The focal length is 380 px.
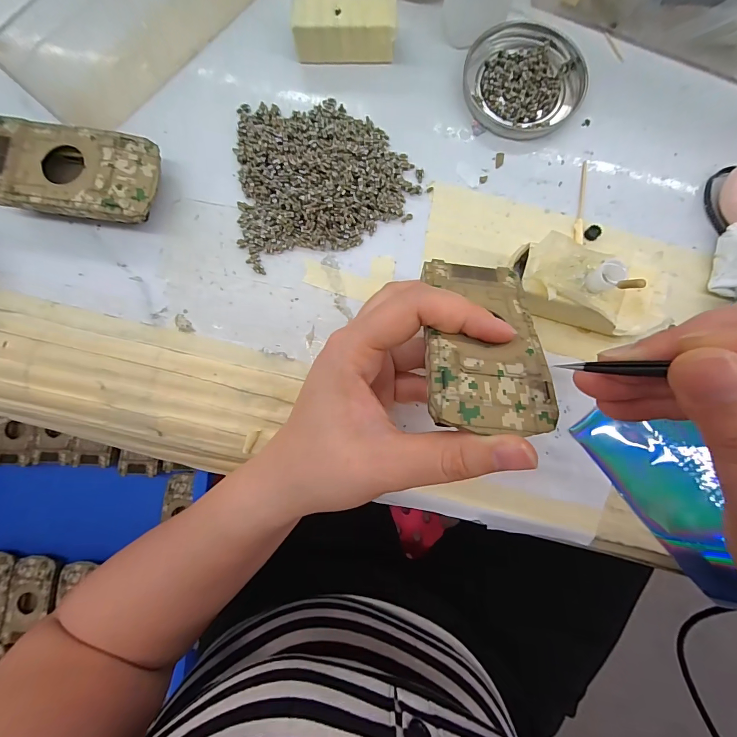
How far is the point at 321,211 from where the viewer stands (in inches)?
9.11

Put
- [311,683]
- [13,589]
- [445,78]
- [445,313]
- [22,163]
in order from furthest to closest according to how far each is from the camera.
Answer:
1. [13,589]
2. [445,78]
3. [22,163]
4. [311,683]
5. [445,313]

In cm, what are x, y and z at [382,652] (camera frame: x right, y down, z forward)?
(1.1, 20.0, 26.9)

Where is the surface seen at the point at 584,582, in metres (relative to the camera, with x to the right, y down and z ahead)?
(0.236, 0.232, 0.408)

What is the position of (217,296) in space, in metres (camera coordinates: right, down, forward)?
(-0.094, -0.045, 0.238)

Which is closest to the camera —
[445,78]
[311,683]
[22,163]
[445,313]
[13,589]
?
[445,313]

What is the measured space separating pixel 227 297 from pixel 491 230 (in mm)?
173

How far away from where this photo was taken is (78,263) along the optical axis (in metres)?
0.241

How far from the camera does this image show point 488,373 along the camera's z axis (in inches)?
5.91

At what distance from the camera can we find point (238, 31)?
26.0cm

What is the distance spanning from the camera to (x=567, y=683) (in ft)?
1.268

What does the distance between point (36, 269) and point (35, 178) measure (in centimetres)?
5.3

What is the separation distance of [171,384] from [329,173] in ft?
0.530

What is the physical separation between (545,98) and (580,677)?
531 millimetres

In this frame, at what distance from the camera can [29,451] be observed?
49.3 cm

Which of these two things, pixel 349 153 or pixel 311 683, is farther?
pixel 349 153

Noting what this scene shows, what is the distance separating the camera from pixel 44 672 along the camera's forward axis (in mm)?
217

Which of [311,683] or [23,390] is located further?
[23,390]

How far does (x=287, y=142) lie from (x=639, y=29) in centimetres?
25.1

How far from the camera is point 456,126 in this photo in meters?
0.249

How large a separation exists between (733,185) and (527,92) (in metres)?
0.144

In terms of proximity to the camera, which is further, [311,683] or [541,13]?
[541,13]

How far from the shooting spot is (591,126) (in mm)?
247
